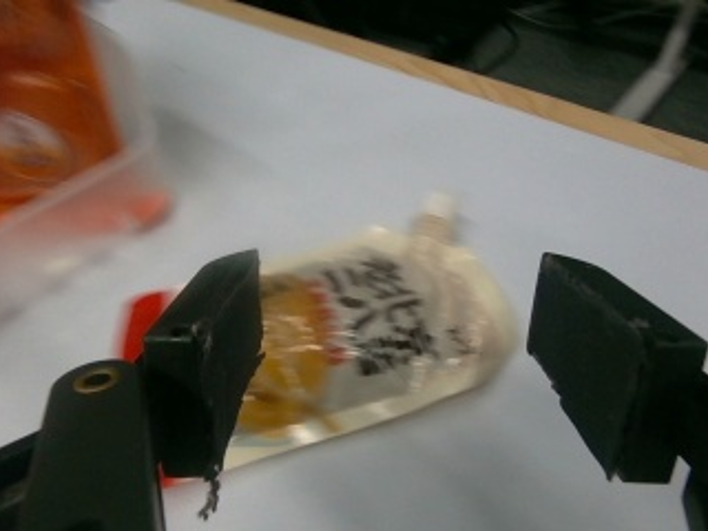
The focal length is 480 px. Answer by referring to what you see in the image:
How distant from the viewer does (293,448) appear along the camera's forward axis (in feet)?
0.599

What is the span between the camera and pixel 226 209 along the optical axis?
273mm

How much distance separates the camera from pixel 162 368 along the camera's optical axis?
0.068m

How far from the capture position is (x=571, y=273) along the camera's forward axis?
8.7 cm

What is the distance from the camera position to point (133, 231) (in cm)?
26.0

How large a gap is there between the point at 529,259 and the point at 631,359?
16.9 centimetres

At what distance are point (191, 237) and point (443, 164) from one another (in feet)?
0.488

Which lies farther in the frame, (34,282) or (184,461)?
(34,282)

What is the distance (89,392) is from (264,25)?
43.5 centimetres

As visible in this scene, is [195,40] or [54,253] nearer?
[54,253]

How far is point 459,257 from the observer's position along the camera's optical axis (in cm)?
22.3

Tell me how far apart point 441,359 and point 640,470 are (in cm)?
11.7

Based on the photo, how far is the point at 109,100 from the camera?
25.3cm

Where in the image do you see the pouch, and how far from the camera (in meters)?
[368, 332], 0.196 meters

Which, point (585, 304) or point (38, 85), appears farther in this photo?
point (38, 85)

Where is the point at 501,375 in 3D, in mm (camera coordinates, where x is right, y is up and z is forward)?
(60, -44, 196)

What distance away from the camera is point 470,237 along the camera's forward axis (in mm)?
244

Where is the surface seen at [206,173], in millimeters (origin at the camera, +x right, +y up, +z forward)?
(-91, 57, 295)
